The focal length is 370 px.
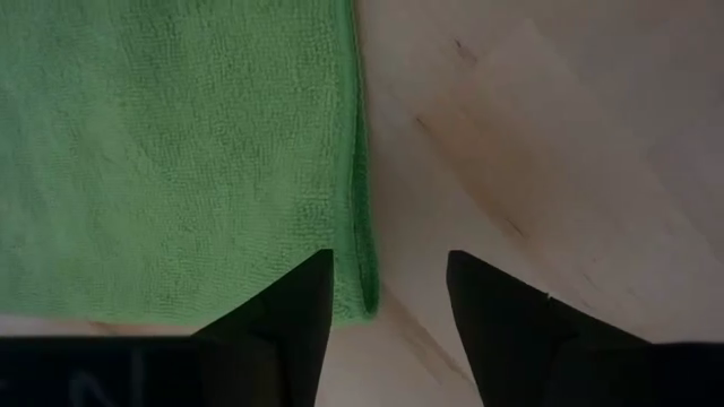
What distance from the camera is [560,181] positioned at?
11.5 centimetres

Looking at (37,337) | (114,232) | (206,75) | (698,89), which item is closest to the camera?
(37,337)

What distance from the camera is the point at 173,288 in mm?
159

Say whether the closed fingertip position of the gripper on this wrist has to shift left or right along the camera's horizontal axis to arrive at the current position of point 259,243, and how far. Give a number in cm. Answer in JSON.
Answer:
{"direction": "left", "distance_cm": 5.1}

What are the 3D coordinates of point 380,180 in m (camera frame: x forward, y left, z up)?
(0.128, -0.006, 0.009)

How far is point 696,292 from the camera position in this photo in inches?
4.55

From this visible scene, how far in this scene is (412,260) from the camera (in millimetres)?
134

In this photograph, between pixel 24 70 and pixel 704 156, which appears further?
pixel 24 70

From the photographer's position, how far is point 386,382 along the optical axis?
15.3 centimetres

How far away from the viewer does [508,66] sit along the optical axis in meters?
0.109

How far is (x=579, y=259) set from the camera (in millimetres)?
121

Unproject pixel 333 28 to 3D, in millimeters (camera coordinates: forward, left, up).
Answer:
(115, 10, 56)

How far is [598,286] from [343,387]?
10.9 cm

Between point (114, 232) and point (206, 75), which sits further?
point (114, 232)

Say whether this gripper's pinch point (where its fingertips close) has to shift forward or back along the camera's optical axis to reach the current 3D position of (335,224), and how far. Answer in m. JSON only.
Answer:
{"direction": "forward", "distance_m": 0.024}

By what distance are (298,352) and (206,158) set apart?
0.314ft

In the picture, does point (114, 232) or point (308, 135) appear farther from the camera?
point (114, 232)

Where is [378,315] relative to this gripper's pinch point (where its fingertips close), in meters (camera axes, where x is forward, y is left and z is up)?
(0.035, 0.005, -0.024)

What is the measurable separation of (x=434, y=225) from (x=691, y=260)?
0.080 meters

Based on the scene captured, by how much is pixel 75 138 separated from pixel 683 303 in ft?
0.758

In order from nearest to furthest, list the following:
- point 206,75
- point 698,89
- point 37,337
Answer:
1. point 37,337
2. point 698,89
3. point 206,75

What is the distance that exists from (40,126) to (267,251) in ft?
0.357

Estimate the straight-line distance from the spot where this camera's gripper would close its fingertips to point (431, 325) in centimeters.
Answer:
4.3

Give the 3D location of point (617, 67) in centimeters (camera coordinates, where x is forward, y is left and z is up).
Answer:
(10.3, -7.2, 4.0)

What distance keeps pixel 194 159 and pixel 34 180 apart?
8.3 cm

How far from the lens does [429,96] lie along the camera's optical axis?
4.59 inches

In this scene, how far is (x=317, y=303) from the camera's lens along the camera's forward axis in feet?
0.261
